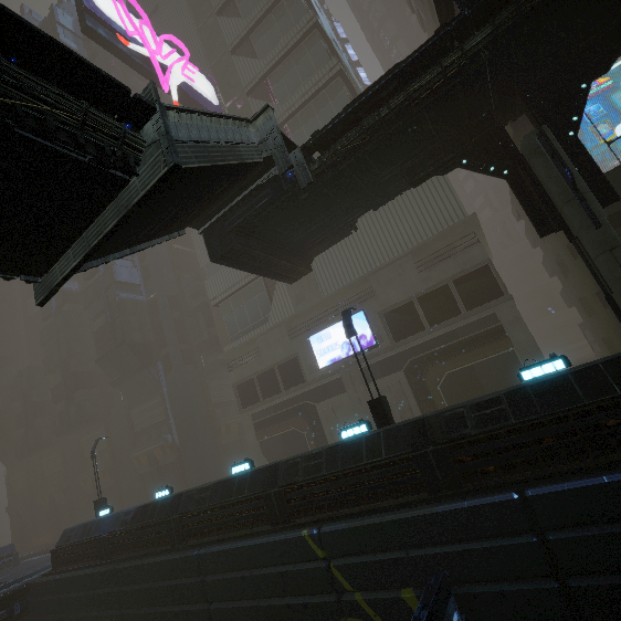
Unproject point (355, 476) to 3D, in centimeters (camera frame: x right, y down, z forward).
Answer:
(140, 529, 1102)

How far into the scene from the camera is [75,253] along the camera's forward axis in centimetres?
769

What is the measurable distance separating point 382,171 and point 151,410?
35.8 meters

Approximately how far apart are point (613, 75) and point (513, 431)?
59.1 feet

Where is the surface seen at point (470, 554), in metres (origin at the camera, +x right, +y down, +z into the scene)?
(3.97, 6.08, 8.66)

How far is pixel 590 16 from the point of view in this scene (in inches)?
428

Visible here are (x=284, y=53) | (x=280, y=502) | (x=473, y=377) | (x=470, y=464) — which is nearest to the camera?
(x=470, y=464)

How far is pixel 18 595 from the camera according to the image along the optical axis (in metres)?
19.5

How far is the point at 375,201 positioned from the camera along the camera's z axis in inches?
634

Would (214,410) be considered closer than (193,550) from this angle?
No

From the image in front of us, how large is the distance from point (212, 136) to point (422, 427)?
34.0ft

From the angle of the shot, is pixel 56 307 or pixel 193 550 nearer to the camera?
pixel 193 550

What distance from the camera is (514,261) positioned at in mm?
58005

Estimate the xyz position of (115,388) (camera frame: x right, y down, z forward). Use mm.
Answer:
(-24583, 9856, 43528)

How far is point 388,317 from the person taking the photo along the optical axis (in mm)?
26296

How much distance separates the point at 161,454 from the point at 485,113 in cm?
3907

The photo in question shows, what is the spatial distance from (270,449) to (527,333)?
21687mm

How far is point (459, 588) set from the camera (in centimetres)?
875

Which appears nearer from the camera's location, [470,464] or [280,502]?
[470,464]

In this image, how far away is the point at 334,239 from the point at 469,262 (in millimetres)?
10771

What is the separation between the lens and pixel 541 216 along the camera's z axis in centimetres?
1202

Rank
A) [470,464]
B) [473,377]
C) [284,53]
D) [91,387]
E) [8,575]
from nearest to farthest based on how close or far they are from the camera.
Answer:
1. [470,464]
2. [473,377]
3. [8,575]
4. [284,53]
5. [91,387]

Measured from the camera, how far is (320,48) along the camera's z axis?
32.6 meters
